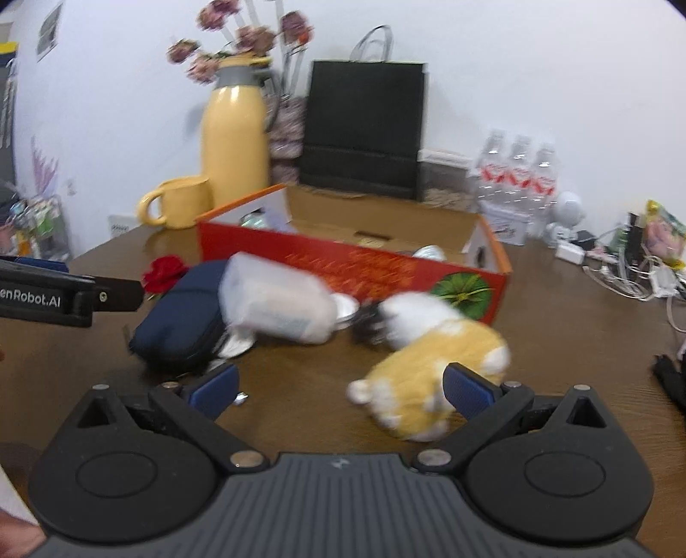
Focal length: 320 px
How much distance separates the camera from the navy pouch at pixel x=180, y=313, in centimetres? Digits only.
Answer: 23
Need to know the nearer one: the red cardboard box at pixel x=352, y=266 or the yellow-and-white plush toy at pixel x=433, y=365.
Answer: yellow-and-white plush toy
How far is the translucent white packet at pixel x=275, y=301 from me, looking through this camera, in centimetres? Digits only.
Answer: 23
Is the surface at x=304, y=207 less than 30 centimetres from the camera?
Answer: no
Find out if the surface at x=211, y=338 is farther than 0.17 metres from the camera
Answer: yes
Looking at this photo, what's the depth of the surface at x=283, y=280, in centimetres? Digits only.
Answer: 24
